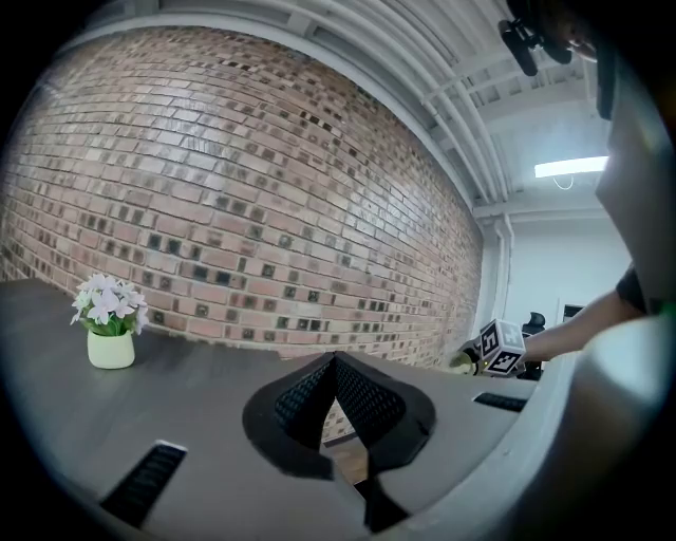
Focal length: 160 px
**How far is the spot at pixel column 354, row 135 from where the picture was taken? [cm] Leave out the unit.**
71.8

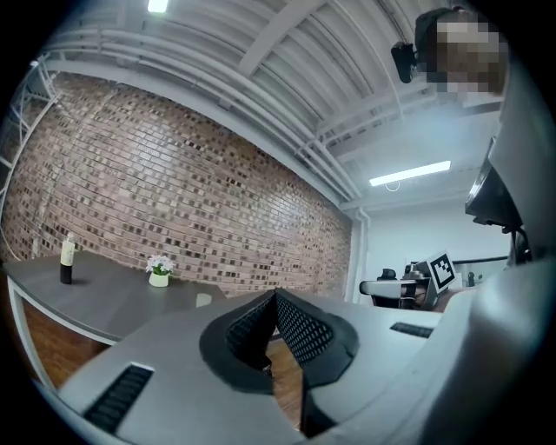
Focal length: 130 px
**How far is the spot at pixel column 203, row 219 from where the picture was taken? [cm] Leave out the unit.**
109.6

